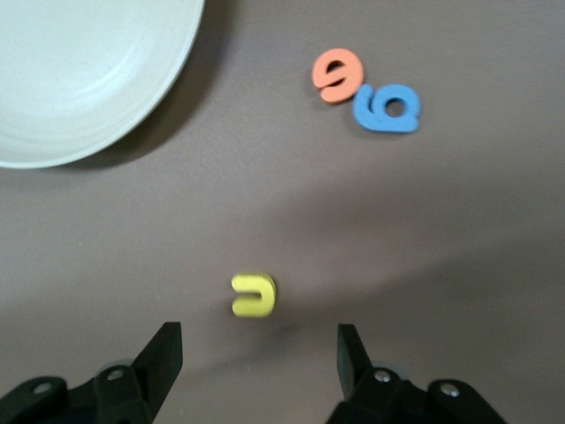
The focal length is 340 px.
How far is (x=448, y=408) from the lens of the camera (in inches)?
3.70

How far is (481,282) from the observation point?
0.617 feet

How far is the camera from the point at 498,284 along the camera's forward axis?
188 millimetres

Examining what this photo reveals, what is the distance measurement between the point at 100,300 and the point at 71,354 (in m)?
0.042

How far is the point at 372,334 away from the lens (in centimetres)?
19.7

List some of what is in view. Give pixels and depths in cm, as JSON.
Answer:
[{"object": "orange foam letter", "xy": [338, 75], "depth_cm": 17.6}, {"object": "blue foam letter", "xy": [388, 108], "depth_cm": 18.2}]

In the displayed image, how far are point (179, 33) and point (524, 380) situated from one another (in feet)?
0.866

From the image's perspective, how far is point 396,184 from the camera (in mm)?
187

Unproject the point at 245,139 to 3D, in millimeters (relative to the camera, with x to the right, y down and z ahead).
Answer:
(-22, -42, 192)

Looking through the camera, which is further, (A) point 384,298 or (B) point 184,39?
(A) point 384,298

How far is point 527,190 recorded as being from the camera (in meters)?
0.181

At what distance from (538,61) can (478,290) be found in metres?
0.124

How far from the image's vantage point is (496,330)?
0.624 ft

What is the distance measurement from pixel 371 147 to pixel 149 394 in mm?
153

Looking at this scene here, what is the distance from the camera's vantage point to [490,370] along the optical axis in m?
0.193

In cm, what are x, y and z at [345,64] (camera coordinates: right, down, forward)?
(3.1, -7.7, 17.5)

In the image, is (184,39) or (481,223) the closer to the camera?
(184,39)

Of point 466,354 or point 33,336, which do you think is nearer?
point 466,354
